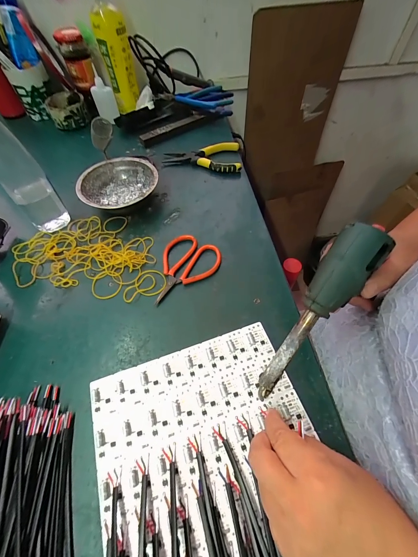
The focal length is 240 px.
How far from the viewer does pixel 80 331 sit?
11.82 inches

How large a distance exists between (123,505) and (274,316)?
0.24 meters

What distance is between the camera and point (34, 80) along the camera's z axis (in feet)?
1.67

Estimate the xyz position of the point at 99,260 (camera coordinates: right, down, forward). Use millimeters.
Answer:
(-157, -26, 351)

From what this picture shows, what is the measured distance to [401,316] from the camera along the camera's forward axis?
0.643 feet

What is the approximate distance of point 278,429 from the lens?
200 mm

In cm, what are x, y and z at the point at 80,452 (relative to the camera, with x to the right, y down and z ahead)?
(-12.3, 16.7, 23.4)

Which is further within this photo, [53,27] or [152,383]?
[53,27]

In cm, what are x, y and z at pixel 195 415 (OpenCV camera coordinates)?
(-1.3, 13.9, 24.8)

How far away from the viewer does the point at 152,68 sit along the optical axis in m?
0.53

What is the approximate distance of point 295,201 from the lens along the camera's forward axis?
35.42 inches

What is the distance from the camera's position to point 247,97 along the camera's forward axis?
0.59m

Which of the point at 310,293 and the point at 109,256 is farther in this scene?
the point at 109,256

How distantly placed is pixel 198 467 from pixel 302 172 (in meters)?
0.85

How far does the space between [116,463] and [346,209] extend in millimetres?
1118

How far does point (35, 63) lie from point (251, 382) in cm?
72.7

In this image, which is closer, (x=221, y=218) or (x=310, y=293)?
(x=310, y=293)

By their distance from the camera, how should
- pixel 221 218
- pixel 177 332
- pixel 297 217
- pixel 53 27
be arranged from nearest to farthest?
pixel 177 332 → pixel 221 218 → pixel 53 27 → pixel 297 217

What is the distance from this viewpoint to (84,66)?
514 mm

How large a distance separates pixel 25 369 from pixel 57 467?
0.368 feet

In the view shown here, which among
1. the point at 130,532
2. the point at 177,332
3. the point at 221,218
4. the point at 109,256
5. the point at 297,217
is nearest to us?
the point at 130,532

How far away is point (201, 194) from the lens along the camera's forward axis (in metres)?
0.43

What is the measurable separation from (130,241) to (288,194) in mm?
673
